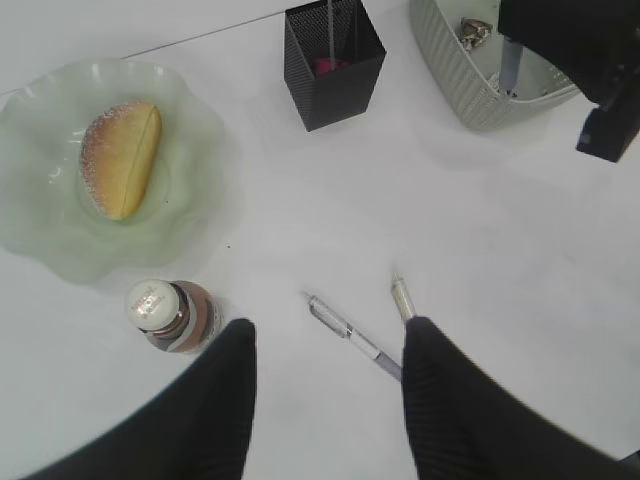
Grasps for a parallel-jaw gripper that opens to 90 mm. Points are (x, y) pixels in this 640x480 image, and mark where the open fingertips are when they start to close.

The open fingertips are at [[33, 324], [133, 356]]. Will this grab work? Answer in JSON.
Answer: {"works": false, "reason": "misses"}

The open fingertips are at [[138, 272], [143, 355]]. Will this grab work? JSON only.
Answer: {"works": true}

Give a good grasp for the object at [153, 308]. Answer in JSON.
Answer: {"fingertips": [[140, 343], [189, 278]]}

